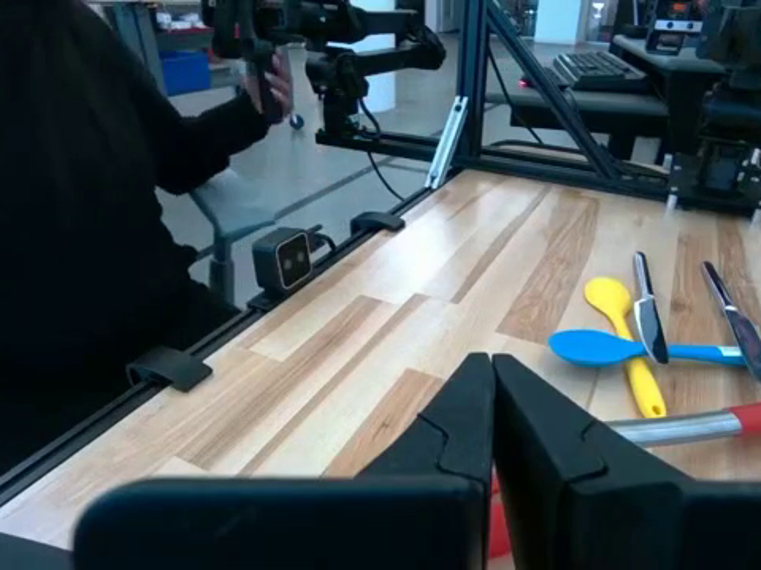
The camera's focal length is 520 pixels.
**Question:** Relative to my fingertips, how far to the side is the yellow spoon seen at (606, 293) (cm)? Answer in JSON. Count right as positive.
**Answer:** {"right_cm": 14.2}

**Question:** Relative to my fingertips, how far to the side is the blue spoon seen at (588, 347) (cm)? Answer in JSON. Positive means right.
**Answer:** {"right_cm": 9.8}

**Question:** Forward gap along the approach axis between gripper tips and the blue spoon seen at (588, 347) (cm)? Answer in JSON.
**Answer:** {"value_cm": 25.2}

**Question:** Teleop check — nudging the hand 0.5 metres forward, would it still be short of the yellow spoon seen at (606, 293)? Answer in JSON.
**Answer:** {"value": false}

